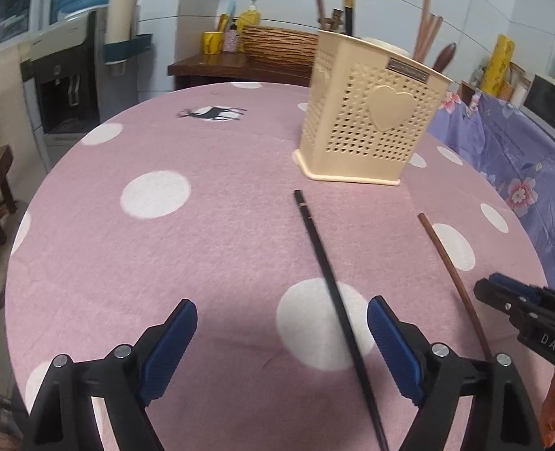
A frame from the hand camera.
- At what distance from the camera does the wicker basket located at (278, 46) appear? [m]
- 0.631 metres or so.
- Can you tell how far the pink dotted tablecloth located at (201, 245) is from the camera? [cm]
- Depth: 18.4 centimetres.
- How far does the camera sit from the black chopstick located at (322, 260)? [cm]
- I'd estimate 18.7 centimetres.
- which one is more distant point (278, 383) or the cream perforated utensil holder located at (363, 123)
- The cream perforated utensil holder located at (363, 123), it's more distant.
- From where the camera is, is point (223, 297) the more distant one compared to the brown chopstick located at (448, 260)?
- No
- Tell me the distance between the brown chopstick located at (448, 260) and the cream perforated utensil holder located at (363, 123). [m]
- About 0.164 metres.
